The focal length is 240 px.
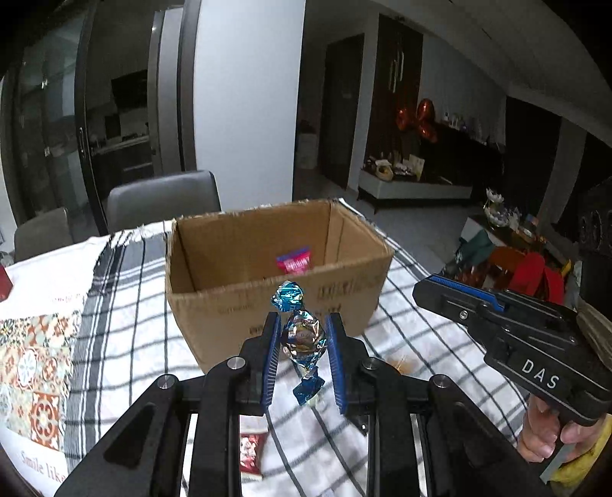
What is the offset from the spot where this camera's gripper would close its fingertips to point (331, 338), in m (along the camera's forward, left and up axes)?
(-0.033, -0.012, 0.001)

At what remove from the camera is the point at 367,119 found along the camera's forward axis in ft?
7.045

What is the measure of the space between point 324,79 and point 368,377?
375.8 centimetres

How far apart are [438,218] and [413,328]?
2.645 metres

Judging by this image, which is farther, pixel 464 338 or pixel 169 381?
pixel 464 338

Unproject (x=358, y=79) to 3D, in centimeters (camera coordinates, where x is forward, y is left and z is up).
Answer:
(206.9, -63.3, 207.4)

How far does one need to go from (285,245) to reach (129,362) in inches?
11.88

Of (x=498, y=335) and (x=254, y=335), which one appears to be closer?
(x=498, y=335)

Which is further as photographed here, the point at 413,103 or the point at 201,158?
the point at 413,103

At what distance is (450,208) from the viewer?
110.53 inches

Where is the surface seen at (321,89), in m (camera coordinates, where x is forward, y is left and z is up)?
(2.813, -0.265, 2.529)

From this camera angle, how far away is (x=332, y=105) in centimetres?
272.1

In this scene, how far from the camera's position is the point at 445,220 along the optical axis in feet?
8.032

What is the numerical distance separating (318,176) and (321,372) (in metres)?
3.254

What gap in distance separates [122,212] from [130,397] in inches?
21.88

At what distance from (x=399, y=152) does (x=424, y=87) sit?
3.159ft

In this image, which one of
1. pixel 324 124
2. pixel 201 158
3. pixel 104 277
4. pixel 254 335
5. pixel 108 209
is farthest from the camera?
pixel 324 124

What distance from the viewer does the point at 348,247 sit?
33.2 centimetres

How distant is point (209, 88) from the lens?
3.029 ft

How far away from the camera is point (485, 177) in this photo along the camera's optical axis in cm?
283.3

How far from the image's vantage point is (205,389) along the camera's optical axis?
2.50 inches

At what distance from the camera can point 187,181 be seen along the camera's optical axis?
1.977 ft

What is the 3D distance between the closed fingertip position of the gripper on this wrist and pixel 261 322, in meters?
0.101

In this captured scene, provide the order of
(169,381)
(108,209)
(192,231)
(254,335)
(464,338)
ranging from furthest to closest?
(108,209) > (464,338) > (192,231) > (254,335) > (169,381)

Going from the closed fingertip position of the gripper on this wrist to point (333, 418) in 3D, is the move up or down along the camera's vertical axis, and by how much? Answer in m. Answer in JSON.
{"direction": "down", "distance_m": 0.152}

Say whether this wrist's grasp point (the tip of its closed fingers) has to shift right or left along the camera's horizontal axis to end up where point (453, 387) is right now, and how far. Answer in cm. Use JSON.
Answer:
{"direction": "right", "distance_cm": 5.0}

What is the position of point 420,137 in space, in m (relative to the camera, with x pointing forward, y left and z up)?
(2.177, -1.333, 1.401)
